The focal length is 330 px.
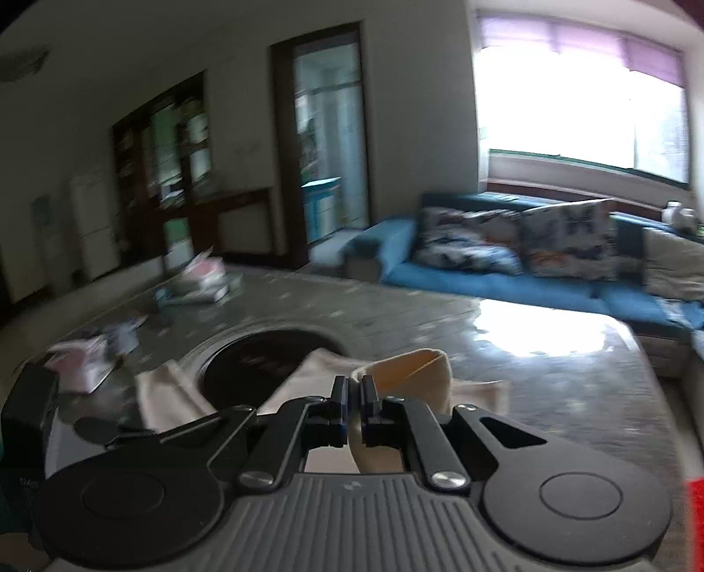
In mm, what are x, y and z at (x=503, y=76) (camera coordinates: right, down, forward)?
(1272, -1933, 2035)

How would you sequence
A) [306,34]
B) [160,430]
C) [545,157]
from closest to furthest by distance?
[160,430]
[306,34]
[545,157]

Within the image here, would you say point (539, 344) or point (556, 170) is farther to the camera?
point (556, 170)

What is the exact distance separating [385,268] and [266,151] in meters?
1.738

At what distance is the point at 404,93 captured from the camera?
187.2cm

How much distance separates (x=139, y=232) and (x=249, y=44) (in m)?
2.990

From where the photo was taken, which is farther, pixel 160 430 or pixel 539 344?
pixel 539 344

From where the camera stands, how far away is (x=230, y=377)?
46.6 cm

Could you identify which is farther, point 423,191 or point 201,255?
point 423,191

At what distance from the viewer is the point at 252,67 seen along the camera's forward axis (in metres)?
2.195

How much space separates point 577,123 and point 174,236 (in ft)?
14.768

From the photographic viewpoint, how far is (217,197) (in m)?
2.508

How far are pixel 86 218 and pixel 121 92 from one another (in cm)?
189.1

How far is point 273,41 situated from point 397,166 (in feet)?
5.250

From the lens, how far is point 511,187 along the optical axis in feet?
6.722

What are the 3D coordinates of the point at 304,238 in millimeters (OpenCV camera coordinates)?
(-441, -609, 2909)

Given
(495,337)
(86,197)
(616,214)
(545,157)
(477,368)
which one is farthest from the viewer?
(86,197)

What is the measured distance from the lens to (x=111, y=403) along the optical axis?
0.386 metres

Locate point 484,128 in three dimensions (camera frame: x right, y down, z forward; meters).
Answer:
(0.935, -1.260, 1.938)

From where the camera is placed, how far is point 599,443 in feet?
0.908

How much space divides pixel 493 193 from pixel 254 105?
210.5 centimetres

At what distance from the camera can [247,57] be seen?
7.099 ft

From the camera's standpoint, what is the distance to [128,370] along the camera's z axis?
466 mm
